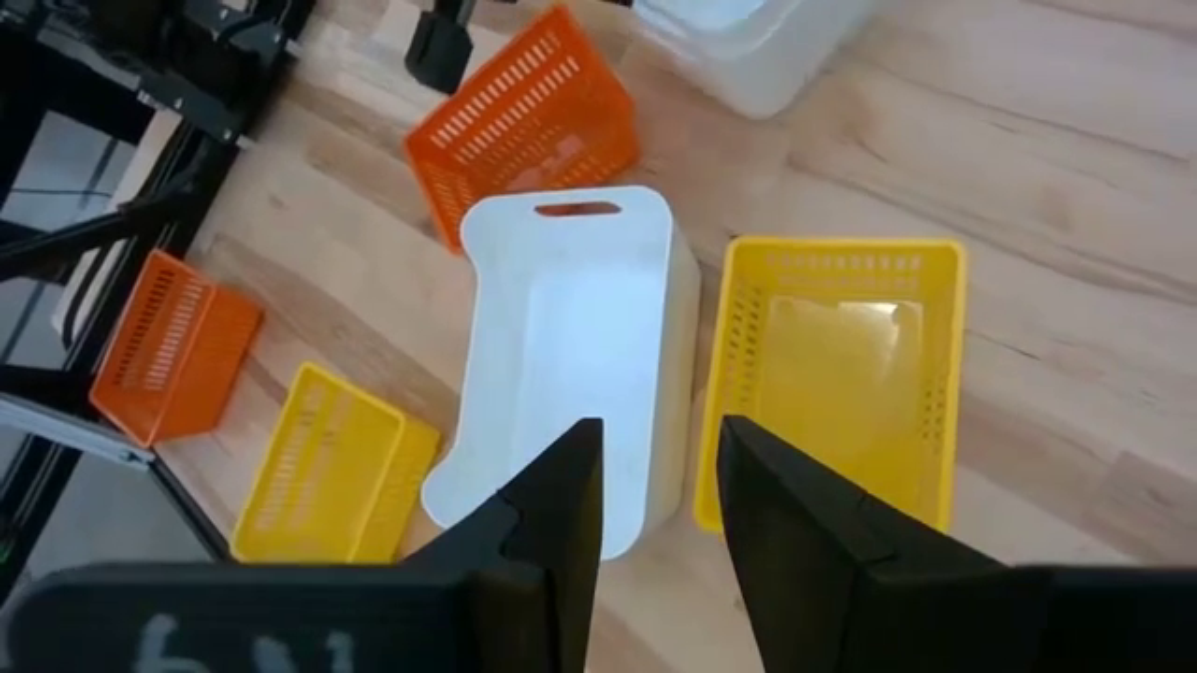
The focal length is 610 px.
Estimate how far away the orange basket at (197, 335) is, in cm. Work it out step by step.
Actual size: about 15.5 cm
Opposite edges: (139, 442), (207, 281)
Apparent size = sqrt((207 - 139)^2 + (442 - 281)^2) = 175 px
Depth = focal length * actual size / apparent size = 610 * 15.5 / 175 = 54.0 cm
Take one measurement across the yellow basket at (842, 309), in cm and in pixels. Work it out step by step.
Actual size: about 11.4 cm
Opposite edges: (710, 377), (957, 394)
Apparent size = sqrt((957 - 710)^2 + (394 - 377)^2) = 248 px
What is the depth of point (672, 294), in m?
0.339
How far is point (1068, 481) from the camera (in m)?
0.294
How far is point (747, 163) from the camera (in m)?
0.396
